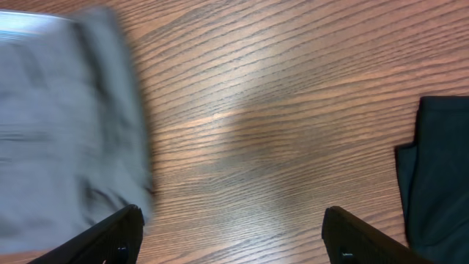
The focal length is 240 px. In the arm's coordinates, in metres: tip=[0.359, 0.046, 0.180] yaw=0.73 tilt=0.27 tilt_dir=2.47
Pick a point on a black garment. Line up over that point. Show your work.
Black garment: at (432, 160)
Where the gripper would land: (240, 135)
Error right in the picture ≈ 0.212 m
Error up in the picture ≈ -0.024 m
Picture right, in the arm's axes = (cos(yaw), sin(yaw)) = (cos(0.73), sin(0.73)) = (0.745, 0.667)
Picture up, in the arm's axes = (-sin(yaw), cos(yaw)) = (-0.667, 0.745)
Move = error right * picture right + error up * picture up = 0.212 * (0.745, 0.667) + (-0.024) * (-0.667, 0.745) = (0.174, 0.124) m
New position = tip + move = (0.359, 0.046) + (0.174, 0.124) = (0.533, 0.170) m
Length of the move = sqrt(0.174^2 + 0.124^2) = 0.214 m
Lined up before the move (within 0.02 m)? 0.214 >= 0.02, so no
